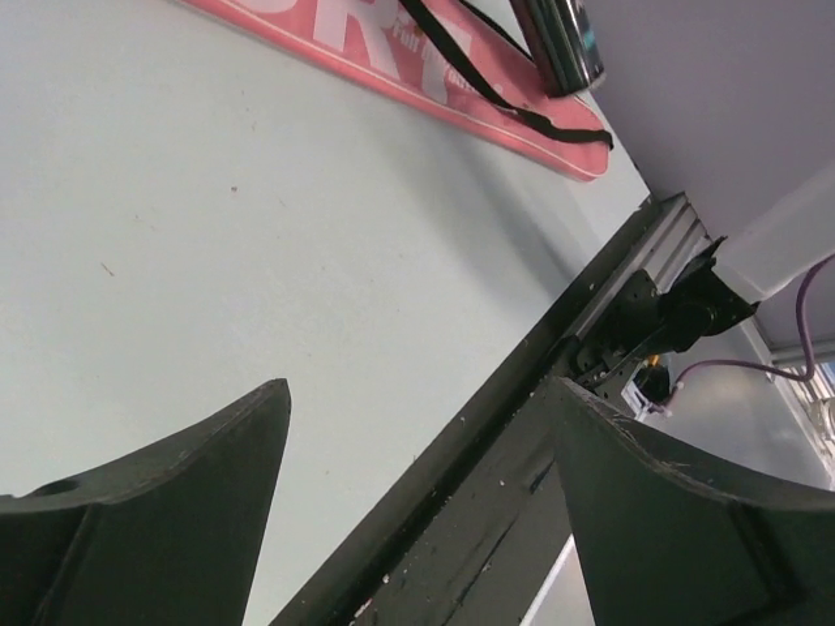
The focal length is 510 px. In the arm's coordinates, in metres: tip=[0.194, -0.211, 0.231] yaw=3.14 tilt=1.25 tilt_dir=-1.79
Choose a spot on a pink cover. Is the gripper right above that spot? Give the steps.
Pink cover: pixel (369, 42)
Going straight down, the gripper lands at: (233, 433)
Gap right in the picture ≈ 0.080 m
Gap up in the picture ≈ 0.352 m
Picture right, in the arm's axes = (cos(yaw), sin(yaw)) = (cos(3.14), sin(3.14)) = (-1.000, 0.002)
Picture up, in the arm's axes = (-sin(yaw), cos(yaw)) = (-0.002, -1.000)
Move = gap right × picture right + gap up × picture up = 0.080 × (-1.000, 0.002) + 0.352 × (-0.002, -1.000) = (-0.081, -0.352) m
Target = tip + move = (0.194, -0.211) + (-0.081, -0.352) = (0.113, -0.563) m
Distance to move = √((-0.081)² + (-0.352)²) = 0.361 m
Lined up (within 0.02 m)? 0.361 ≥ 0.02, so no
